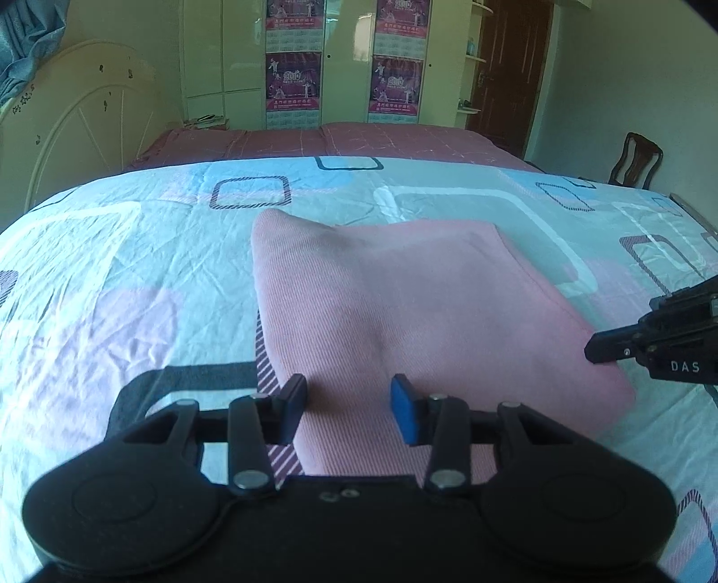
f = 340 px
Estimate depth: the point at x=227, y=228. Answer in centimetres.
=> 34.5 centimetres.
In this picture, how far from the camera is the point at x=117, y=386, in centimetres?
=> 18.3 centimetres.
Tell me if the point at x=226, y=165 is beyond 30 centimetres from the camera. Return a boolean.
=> True
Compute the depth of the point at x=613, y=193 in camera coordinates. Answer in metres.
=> 0.626 metres.
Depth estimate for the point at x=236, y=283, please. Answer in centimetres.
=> 27.8 centimetres.
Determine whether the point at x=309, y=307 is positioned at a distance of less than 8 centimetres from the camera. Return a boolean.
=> False
